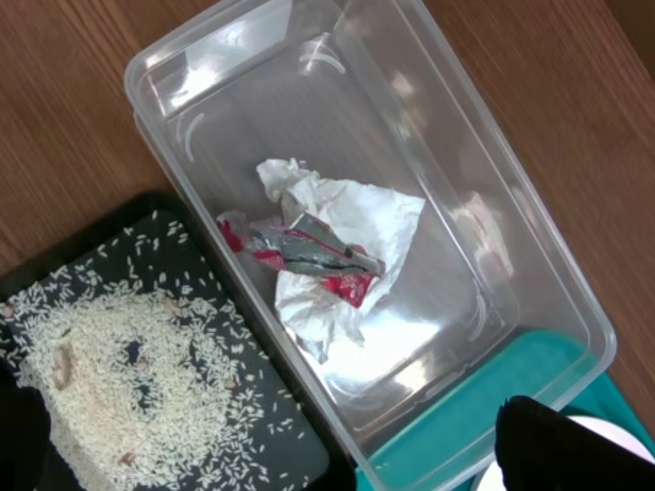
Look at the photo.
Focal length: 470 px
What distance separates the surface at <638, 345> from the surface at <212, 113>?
approx. 0.429 m

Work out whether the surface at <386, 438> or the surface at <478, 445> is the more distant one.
the surface at <386, 438>

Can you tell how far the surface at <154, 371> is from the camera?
approx. 0.347 m

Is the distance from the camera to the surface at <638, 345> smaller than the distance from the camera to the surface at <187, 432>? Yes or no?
no

